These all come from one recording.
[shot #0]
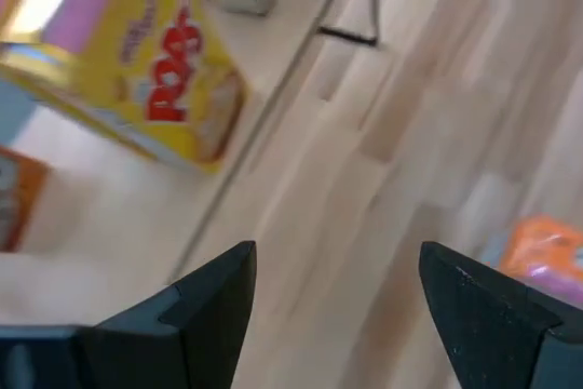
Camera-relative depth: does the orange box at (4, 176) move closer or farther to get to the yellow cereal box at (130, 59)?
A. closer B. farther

A

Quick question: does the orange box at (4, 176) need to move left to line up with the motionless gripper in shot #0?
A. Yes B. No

B

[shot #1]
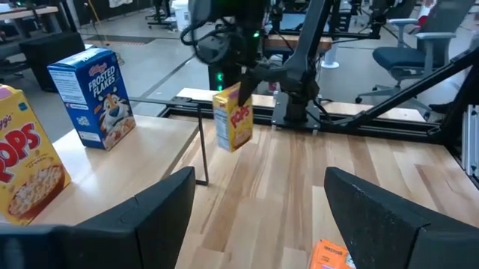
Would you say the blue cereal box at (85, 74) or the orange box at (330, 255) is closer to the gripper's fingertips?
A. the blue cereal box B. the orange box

B

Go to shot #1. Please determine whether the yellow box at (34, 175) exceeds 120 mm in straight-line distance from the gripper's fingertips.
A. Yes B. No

A

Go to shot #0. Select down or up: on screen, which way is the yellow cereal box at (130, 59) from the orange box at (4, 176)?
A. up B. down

A

